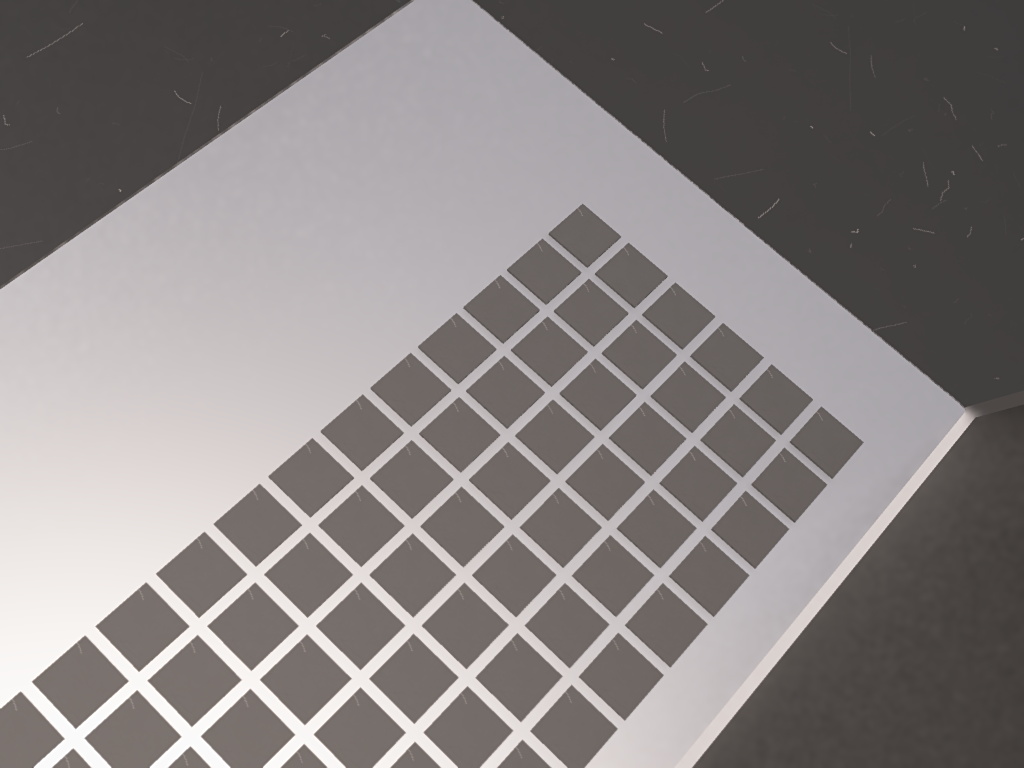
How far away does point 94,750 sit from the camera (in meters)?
0.293

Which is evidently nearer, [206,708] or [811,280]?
[206,708]

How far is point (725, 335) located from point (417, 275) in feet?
0.307

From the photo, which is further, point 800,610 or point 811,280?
point 811,280

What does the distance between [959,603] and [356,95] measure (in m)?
0.233

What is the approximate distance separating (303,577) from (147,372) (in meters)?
0.072

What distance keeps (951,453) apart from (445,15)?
212 mm

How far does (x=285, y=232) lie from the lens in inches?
14.27

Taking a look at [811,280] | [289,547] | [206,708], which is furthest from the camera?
[811,280]

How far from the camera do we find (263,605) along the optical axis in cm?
31.3

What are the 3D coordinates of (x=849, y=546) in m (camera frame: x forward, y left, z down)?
(0.347, -0.095, 0.046)

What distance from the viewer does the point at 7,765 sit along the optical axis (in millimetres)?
287

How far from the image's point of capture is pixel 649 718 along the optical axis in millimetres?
317

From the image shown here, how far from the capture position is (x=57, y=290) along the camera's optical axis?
343 mm

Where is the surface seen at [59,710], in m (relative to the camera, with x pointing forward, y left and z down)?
(0.294, 0.108, 0.078)

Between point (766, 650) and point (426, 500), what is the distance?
9.9 cm

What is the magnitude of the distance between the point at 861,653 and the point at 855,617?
0.062 feet

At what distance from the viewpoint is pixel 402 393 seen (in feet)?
1.131

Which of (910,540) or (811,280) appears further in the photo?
(811,280)

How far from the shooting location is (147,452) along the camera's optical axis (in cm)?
32.7

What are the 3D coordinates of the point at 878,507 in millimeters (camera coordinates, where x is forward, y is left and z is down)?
(354, -105, 35)

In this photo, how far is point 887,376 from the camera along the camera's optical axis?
374 millimetres

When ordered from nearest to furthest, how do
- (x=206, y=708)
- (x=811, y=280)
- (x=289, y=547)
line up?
(x=206, y=708)
(x=289, y=547)
(x=811, y=280)
